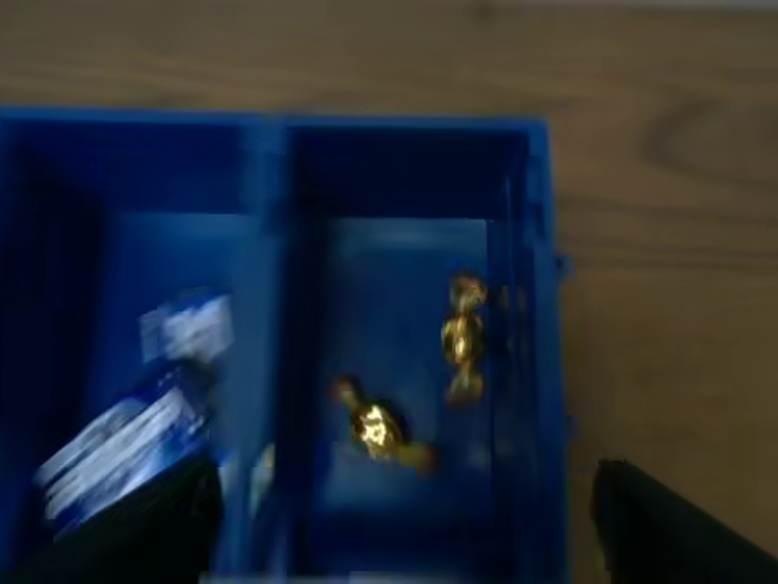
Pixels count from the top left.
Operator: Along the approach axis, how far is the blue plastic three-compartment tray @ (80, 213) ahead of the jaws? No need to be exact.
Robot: Only counting the approach direction, the blue plastic three-compartment tray is forward of the fingertip plane by 141 millimeters.
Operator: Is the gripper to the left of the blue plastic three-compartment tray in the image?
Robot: No.
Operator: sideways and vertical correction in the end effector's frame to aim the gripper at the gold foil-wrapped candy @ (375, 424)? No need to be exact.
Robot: The alignment correction needed for the gold foil-wrapped candy @ (375, 424) in gripper coordinates is 19 millimeters left and 83 millimeters down.
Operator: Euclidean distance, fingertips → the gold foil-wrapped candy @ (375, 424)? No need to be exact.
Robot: From the end effector fingertips to the gold foil-wrapped candy @ (375, 424) it is 134 millimeters.
